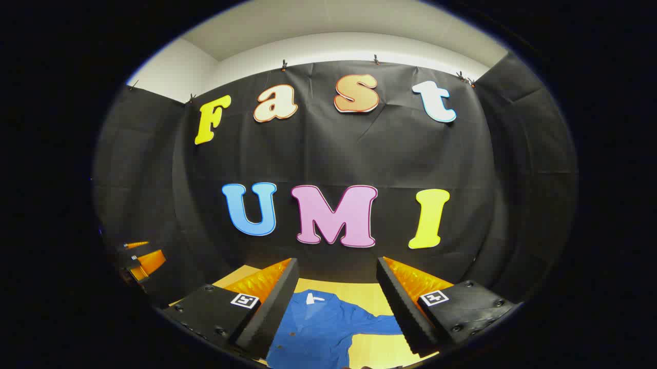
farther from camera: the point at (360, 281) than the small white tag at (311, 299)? Yes.
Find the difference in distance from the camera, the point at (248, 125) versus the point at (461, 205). Close to 4 inches.
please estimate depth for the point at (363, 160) Roughly 23 inches from the viewpoint.
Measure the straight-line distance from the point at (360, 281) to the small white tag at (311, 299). I get 11 inches.
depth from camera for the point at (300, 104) Approximately 23 inches.
